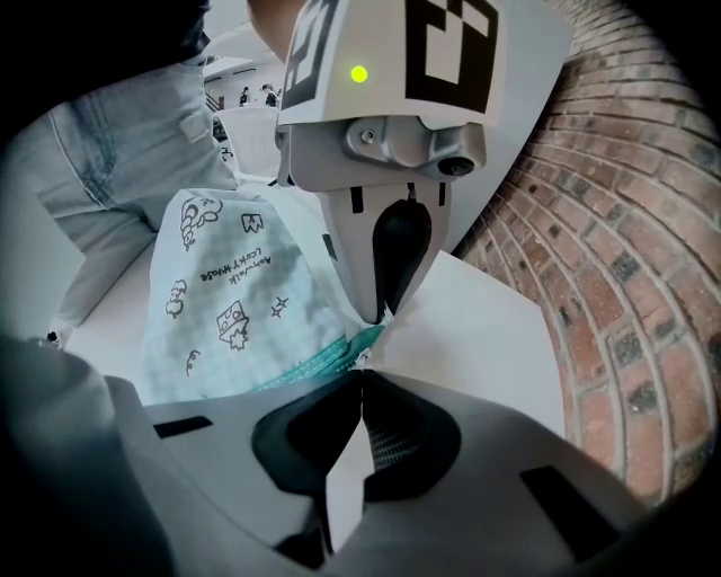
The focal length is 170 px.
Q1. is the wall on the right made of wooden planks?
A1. no, the surface on the right is brick.

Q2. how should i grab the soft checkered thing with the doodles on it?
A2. pinch it gently by an edge

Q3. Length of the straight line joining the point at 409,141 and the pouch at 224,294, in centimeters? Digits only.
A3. 14.5

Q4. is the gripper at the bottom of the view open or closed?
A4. its fingertips look nearly closed, with their tips together.

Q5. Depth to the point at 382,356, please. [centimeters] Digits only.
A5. 13.0

